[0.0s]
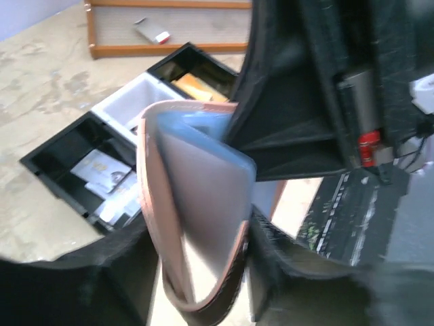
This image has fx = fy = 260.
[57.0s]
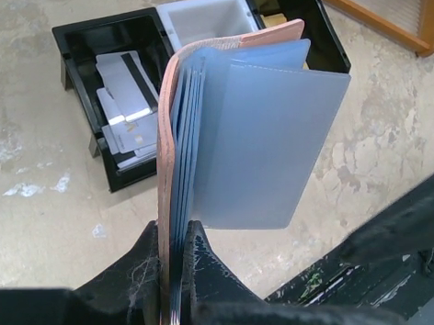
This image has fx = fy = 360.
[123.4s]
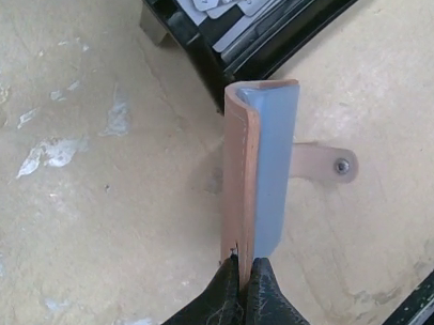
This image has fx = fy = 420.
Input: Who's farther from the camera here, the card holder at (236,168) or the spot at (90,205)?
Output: the spot at (90,205)
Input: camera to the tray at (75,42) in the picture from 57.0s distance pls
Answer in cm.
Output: 38.5 cm
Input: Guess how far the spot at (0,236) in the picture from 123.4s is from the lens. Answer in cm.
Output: 24.6 cm
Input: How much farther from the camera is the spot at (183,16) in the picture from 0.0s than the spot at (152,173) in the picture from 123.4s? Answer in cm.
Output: 42.3 cm
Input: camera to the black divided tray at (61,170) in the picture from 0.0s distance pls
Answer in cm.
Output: 41.7 cm
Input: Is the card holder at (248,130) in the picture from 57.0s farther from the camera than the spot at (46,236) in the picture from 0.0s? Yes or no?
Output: no
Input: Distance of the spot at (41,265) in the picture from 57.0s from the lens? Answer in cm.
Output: 38.1 cm
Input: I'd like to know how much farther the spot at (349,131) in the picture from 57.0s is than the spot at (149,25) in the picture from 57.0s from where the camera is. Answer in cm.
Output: 17.1 cm
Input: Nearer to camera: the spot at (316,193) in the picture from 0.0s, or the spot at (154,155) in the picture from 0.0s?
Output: the spot at (154,155) in the picture from 0.0s
